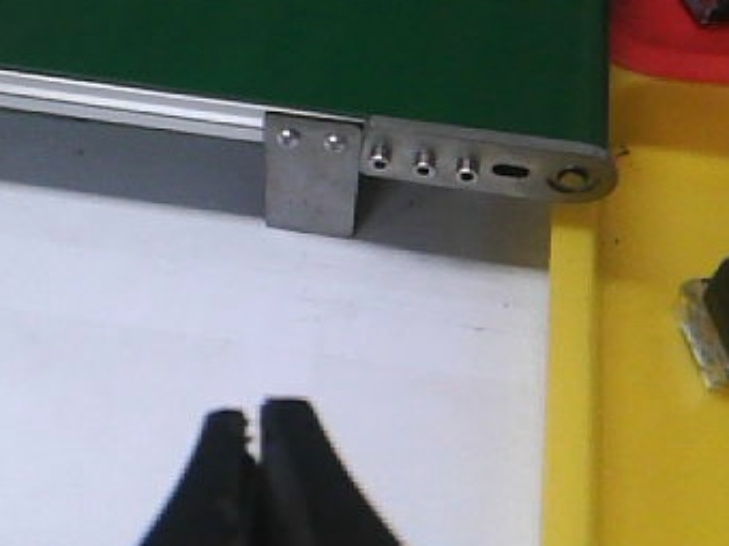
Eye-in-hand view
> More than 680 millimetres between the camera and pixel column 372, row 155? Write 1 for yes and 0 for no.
0
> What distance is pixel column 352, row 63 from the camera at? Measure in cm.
35.3
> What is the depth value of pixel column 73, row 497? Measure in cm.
34.4
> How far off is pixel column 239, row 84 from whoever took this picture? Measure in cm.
34.5
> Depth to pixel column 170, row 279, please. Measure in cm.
38.7
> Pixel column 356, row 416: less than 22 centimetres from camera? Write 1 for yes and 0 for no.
0
